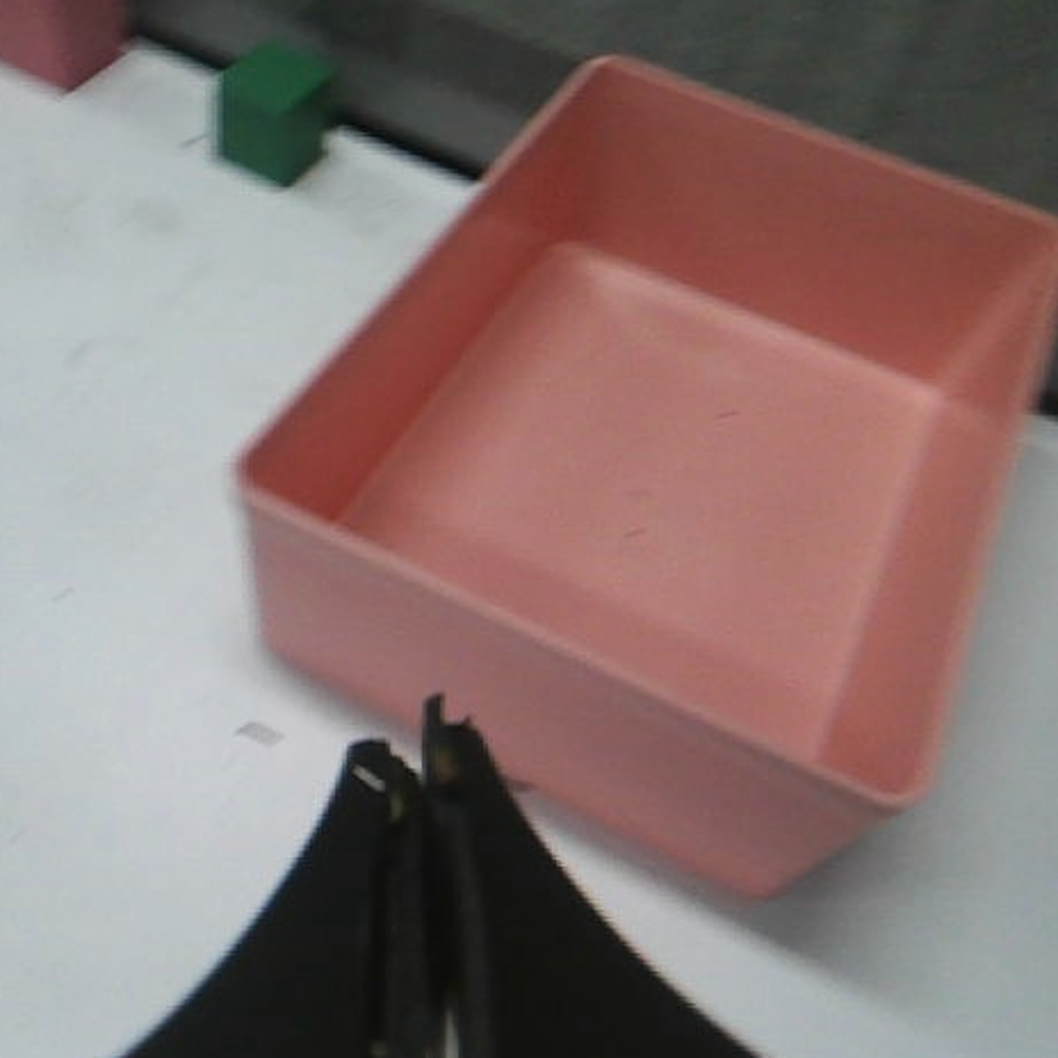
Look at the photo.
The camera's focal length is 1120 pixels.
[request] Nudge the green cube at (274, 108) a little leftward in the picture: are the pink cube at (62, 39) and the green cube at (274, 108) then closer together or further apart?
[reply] Closer together
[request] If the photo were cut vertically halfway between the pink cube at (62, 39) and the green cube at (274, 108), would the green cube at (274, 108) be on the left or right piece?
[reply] Right
